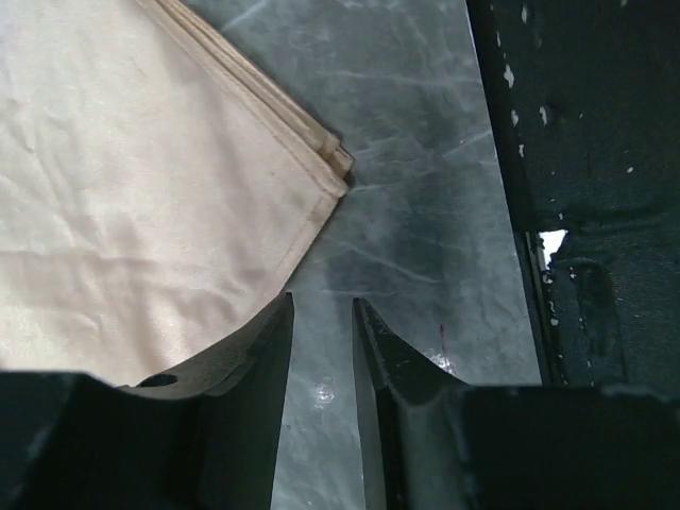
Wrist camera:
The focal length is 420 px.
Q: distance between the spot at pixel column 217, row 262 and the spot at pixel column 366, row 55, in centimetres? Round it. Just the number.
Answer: 11
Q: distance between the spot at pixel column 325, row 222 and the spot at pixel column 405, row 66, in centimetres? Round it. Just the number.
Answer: 7
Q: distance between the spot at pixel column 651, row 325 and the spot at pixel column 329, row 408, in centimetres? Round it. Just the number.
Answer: 13
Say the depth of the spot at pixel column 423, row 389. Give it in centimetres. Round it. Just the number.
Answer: 7
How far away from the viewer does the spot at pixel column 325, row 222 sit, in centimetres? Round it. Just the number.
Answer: 17
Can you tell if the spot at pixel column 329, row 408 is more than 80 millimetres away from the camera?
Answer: yes
